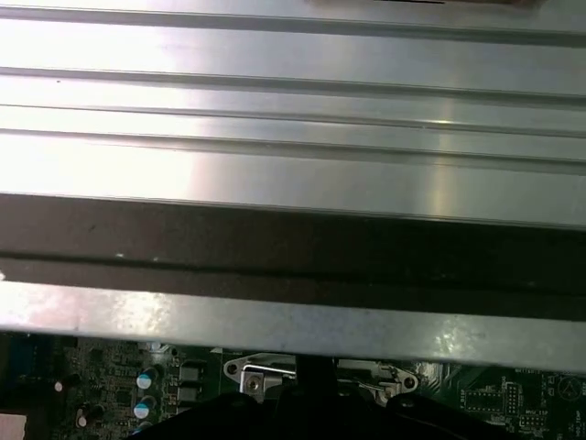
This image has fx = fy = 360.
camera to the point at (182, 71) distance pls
22.7 cm.
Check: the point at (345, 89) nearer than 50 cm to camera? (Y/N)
Y.
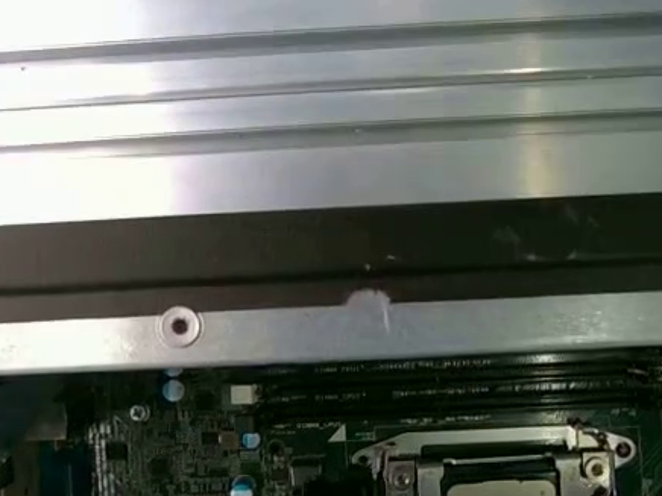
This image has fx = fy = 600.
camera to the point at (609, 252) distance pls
7.4 cm.
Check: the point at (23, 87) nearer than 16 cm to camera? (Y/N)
N.
